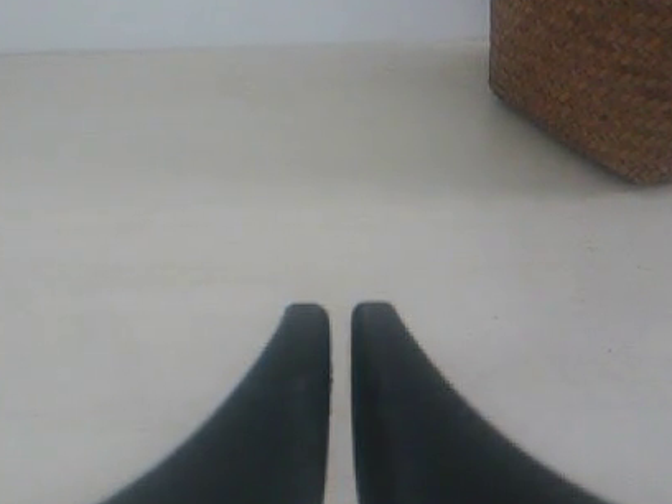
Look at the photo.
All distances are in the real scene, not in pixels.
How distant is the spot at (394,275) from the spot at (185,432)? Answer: approximately 136 millimetres
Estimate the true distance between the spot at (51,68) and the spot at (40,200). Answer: approximately 199 millimetres
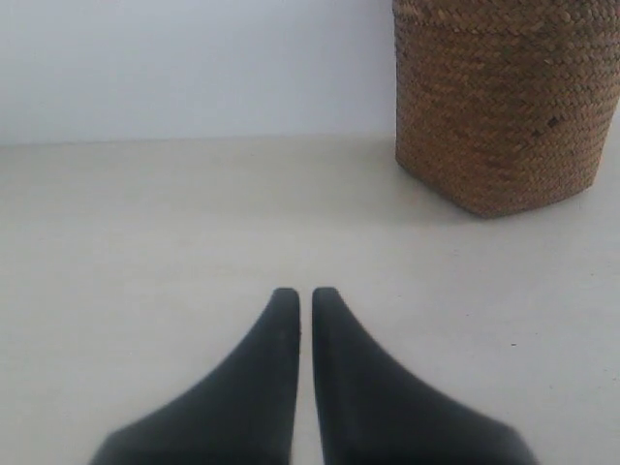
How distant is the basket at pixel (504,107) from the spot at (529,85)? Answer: approximately 26 millimetres
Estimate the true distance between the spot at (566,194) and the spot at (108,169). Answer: approximately 536 millimetres
